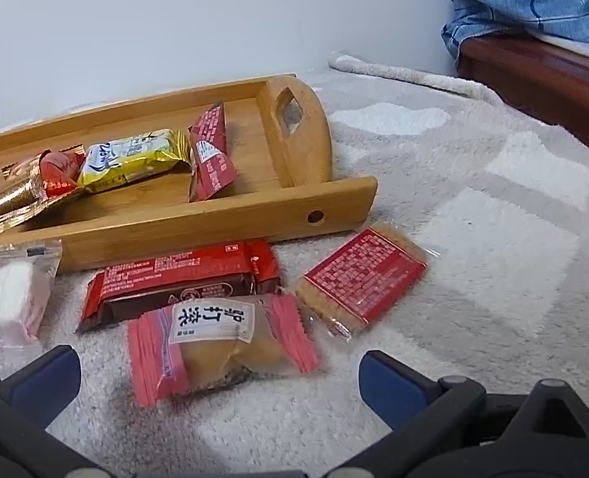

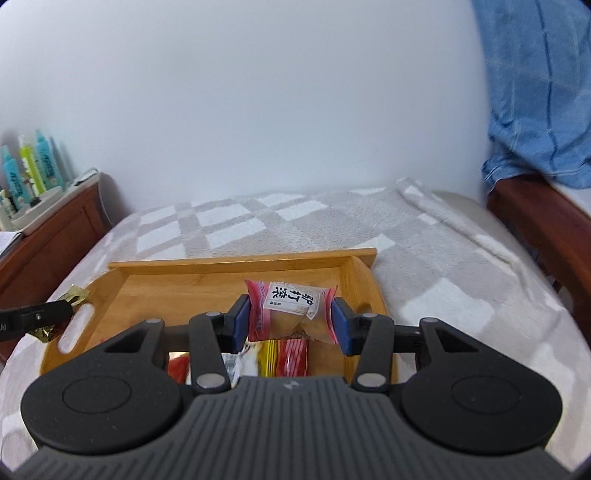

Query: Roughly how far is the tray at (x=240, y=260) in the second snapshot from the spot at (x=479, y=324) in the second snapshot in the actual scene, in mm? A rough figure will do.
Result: about 275 millimetres
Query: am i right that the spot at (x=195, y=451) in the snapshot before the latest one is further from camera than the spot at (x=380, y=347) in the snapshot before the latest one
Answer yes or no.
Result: no
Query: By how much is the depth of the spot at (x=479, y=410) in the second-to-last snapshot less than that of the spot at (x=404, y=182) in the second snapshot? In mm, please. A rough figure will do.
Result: 414 millimetres
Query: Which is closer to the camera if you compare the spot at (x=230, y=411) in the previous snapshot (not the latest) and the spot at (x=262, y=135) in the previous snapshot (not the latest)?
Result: the spot at (x=230, y=411) in the previous snapshot (not the latest)
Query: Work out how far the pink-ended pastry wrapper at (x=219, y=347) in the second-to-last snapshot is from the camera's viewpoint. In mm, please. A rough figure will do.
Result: about 154 millimetres
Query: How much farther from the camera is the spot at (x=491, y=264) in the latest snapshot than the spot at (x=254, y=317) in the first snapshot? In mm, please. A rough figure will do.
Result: 122 millimetres
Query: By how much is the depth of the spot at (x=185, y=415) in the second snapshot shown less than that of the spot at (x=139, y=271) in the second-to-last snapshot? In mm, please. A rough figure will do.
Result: 153 millimetres
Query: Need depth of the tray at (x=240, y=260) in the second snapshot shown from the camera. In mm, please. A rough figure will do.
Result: about 321 millimetres
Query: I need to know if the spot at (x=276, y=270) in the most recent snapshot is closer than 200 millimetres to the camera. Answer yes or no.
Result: no
